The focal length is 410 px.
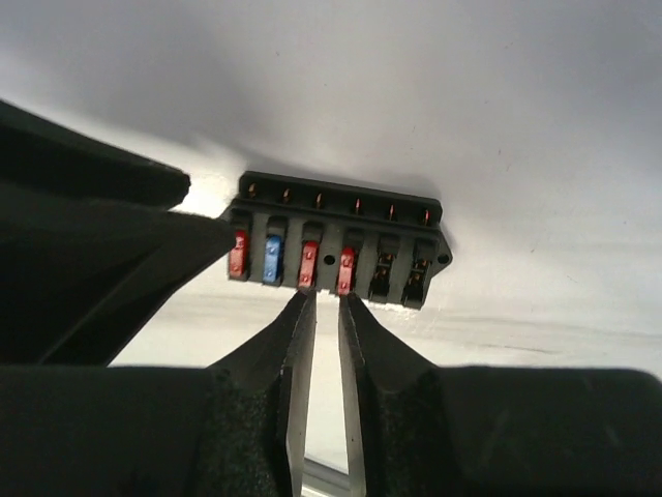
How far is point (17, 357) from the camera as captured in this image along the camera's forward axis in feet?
0.333

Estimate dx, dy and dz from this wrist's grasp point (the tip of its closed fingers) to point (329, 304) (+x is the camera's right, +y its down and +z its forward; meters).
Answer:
(0.003, 0.011, 0.071)

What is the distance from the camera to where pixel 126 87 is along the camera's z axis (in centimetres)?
17.9

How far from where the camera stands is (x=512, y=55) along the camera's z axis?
161 mm

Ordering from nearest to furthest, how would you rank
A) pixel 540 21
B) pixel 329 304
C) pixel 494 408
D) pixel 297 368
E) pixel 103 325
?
1. pixel 494 408
2. pixel 297 368
3. pixel 103 325
4. pixel 540 21
5. pixel 329 304

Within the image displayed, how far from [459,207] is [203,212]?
0.409ft

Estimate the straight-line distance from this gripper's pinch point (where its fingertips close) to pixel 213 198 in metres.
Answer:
0.085

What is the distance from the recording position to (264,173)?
0.187 metres

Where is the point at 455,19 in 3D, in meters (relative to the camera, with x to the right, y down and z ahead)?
(0.047, -0.090, 0.157)

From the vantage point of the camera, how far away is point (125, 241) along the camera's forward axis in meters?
0.109

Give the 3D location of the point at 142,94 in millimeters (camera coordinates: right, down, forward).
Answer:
(-85, -70, 180)

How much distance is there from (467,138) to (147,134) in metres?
0.145

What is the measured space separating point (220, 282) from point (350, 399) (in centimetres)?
13.9

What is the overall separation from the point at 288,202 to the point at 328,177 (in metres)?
0.024

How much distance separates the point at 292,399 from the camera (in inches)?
2.80

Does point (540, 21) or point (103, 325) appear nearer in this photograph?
point (103, 325)

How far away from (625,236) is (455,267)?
7.9 cm

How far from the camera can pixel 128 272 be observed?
0.118 metres

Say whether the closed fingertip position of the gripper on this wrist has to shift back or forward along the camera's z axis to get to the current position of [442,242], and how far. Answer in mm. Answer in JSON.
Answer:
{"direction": "forward", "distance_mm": 34}

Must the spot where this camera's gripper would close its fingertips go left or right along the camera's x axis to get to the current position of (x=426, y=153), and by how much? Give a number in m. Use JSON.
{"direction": "right", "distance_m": 0.047}

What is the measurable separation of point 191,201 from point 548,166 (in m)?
0.167

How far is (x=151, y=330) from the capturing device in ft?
0.790

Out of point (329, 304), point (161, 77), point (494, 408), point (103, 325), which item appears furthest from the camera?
point (329, 304)

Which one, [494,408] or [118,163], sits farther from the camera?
[118,163]

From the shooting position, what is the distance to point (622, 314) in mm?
208

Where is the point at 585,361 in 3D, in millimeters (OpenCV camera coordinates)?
(140, 61, 223)

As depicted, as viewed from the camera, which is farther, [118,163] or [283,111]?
[283,111]
